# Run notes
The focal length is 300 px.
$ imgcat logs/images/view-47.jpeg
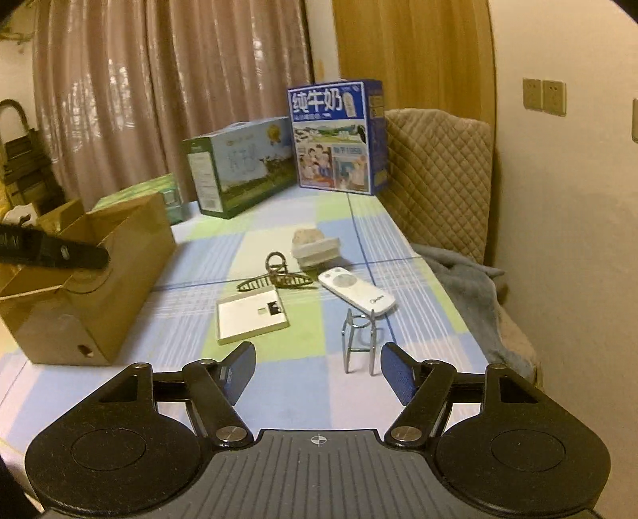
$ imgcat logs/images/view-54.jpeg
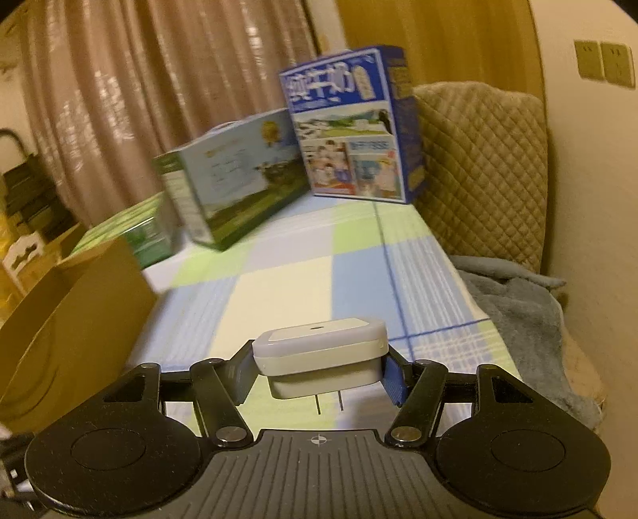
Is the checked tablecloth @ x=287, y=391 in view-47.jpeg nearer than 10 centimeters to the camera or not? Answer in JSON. {"result": false}
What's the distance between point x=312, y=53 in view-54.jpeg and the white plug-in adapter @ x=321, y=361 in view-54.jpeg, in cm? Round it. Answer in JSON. {"result_cm": 142}
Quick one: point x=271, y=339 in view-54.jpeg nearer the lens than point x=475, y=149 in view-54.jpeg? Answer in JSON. {"result": true}
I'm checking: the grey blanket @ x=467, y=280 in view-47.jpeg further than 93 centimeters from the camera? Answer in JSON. {"result": false}
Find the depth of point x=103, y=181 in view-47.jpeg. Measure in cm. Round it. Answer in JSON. {"result_cm": 147}
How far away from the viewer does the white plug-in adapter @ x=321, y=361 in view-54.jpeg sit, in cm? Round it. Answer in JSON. {"result_cm": 11}
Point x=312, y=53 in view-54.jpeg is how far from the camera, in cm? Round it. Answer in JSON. {"result_cm": 108}
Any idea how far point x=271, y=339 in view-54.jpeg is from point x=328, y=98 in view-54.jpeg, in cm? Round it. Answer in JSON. {"result_cm": 48}
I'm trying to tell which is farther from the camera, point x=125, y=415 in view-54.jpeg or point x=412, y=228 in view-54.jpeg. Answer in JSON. {"result": "point x=412, y=228 in view-54.jpeg"}
